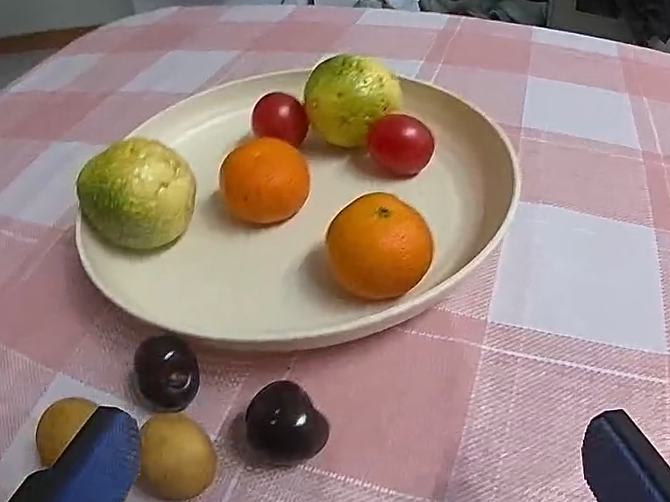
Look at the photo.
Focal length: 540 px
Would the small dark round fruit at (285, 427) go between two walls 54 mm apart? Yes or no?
Yes
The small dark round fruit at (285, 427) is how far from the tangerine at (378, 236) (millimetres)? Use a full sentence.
The distance separating the tangerine at (378, 236) and the small dark round fruit at (285, 427) is roughly 79 mm.
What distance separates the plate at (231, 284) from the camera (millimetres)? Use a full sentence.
Judging by eye, the plate at (231, 284) is 231 mm from the camera.
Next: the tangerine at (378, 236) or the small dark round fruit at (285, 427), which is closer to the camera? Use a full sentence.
Of the small dark round fruit at (285, 427) and the tangerine at (378, 236), the one nearer the lens is the small dark round fruit.
